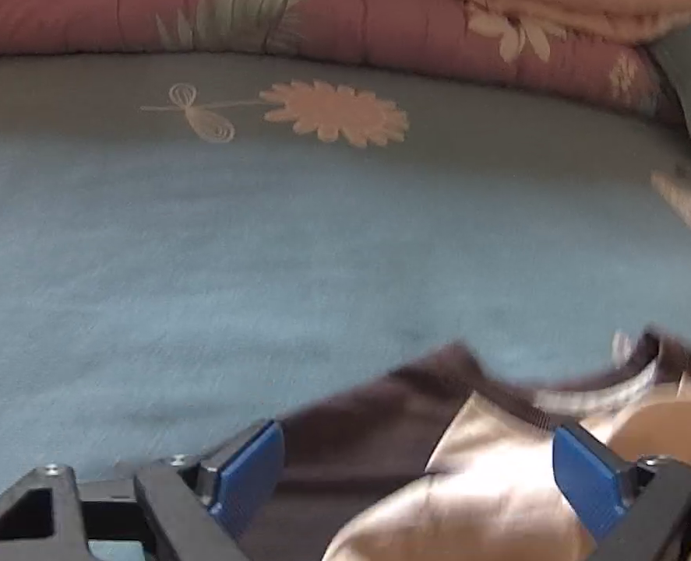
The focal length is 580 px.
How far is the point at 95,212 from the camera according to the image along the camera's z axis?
380 mm

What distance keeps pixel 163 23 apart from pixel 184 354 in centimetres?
45.5

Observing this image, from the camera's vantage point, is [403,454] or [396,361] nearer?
[403,454]

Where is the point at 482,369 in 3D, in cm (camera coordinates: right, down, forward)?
(7.5, 4.9, 31.3)

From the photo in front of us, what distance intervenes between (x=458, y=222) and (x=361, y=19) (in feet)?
1.090

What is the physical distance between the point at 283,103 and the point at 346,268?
24.6 centimetres

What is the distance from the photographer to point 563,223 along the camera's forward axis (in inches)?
18.75

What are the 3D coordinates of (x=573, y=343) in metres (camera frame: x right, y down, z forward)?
(0.151, 0.042, 0.363)

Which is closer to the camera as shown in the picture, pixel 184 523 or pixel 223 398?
pixel 184 523

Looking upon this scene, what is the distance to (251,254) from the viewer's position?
37.5 cm

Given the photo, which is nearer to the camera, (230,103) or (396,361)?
(396,361)

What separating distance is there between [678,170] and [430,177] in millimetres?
374

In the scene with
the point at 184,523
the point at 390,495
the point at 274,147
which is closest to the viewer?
the point at 184,523

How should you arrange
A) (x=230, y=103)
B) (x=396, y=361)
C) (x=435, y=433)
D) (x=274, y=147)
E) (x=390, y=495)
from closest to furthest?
(x=390, y=495) → (x=435, y=433) → (x=396, y=361) → (x=274, y=147) → (x=230, y=103)

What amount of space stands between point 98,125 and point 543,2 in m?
0.586

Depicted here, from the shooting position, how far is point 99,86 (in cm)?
53.3

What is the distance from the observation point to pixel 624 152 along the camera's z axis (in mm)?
640

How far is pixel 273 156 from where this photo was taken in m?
0.471

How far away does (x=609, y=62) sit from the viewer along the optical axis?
0.717 m

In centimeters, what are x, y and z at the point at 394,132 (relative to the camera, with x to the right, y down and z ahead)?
(4.5, -14.3, 54.6)

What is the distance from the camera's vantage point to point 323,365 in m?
0.316

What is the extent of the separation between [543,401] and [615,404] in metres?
0.053

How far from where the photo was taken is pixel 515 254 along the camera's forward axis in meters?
0.429
